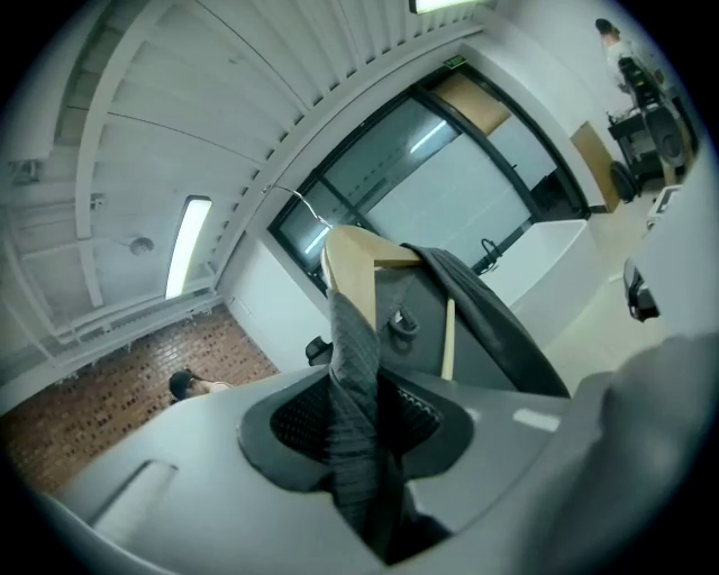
**Camera distance of the spot at (301, 263)?**
Somewhere near 7.0 feet.

**What's nearer the camera in this picture, the spot at (281, 340) or the spot at (482, 254)?**
Closer: the spot at (482, 254)

**Which would the camera see as farther away: the spot at (279, 142) or the spot at (269, 299)?**
That would be the spot at (269, 299).

**The spot at (325, 356) is how far from the camera?**
Around 6.0 feet.

